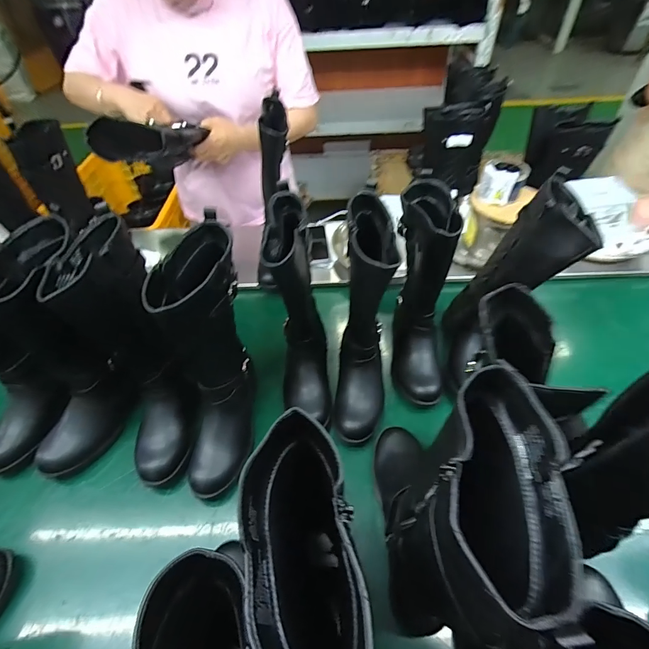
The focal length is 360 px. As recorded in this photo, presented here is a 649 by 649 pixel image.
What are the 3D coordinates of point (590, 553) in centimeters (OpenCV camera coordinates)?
(34.5, 29.6, 46.9)

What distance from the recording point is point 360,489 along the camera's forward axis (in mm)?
570

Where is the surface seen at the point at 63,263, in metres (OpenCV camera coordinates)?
(-0.316, -0.074, 0.438)

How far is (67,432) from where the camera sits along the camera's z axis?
1.902 ft

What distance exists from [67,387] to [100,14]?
0.842 metres

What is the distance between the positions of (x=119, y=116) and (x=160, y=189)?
52.2cm

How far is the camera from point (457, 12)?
1500mm

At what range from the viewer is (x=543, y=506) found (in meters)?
0.235

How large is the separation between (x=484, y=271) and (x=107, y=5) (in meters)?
0.990

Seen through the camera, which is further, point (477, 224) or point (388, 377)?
point (477, 224)

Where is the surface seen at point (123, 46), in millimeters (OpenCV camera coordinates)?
(-464, -642, 835)

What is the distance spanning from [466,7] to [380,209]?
1.597 metres

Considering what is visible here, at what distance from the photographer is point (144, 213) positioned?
1248mm

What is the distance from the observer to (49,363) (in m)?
0.539

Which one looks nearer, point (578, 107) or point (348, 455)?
point (348, 455)

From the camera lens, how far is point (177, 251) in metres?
0.434

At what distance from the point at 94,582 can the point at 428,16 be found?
2105mm

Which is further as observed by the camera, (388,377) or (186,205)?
(186,205)

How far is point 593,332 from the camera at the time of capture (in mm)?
1221

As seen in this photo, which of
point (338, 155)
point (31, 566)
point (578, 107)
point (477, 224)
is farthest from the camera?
point (338, 155)

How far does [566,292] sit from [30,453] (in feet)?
4.949

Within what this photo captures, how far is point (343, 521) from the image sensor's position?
0.725 feet

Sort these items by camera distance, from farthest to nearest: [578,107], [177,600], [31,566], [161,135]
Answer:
[578,107] → [161,135] → [31,566] → [177,600]
